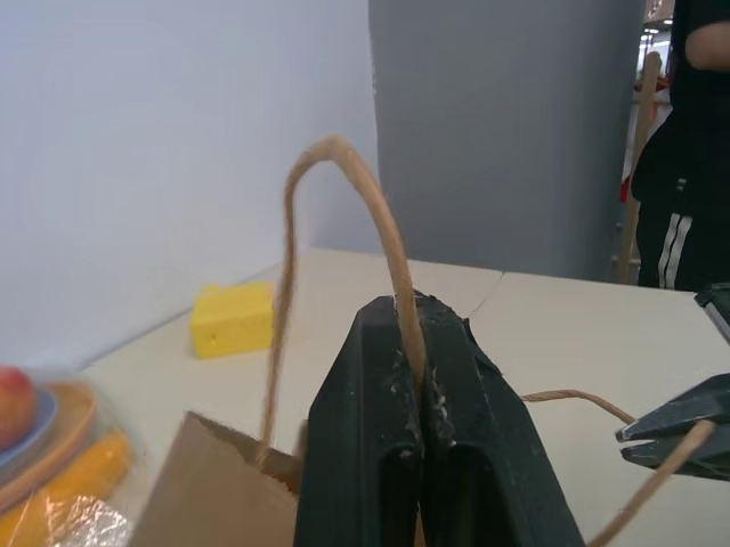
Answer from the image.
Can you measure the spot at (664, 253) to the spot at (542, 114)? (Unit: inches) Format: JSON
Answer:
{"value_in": 16.1}
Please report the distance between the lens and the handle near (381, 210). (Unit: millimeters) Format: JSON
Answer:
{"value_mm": 72}
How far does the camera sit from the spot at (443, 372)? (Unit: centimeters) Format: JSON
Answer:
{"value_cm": 6.4}
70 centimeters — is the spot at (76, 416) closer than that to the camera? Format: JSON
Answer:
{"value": true}
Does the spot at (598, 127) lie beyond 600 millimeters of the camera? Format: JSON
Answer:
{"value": true}
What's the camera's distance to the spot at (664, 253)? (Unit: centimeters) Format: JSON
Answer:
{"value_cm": 94.4}
